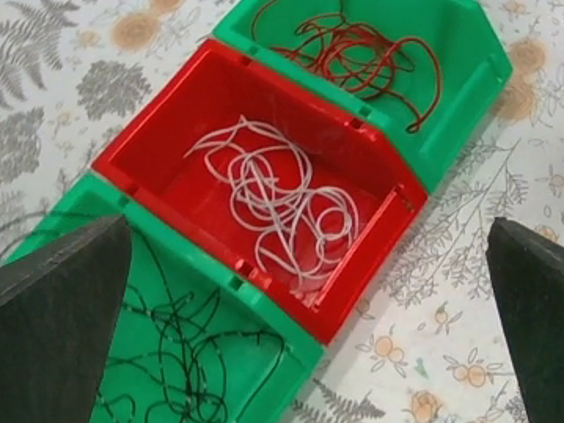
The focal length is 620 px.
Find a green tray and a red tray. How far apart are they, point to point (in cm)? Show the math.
Green tray: pixel (401, 3), depth: about 45.3 cm
Red tray: pixel (220, 87), depth: about 43.7 cm
Difference across the image: about 14.5 cm
Depth difference = 45.3 - 43.7 = 1.6 cm
Total distance = sqrt(difference across the image^2 + depth difference^2) = sqrt(14.5^2 + 1.6^2) = 14.6 cm
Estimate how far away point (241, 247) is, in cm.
43.3
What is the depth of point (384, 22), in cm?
47.9
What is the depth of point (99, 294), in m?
0.130
